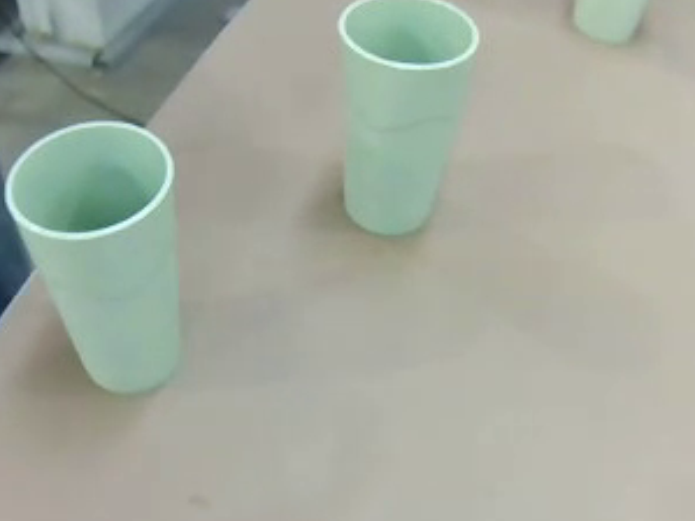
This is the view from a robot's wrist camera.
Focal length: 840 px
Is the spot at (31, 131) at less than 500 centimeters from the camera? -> yes
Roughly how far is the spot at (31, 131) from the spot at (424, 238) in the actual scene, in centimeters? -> They're about 167 centimeters apart.
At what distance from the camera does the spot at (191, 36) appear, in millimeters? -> About 2324 millimeters from the camera.
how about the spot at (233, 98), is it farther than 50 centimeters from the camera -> yes
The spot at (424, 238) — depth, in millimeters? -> It's 625 millimeters away.
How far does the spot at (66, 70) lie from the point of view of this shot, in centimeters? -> About 220 centimeters.
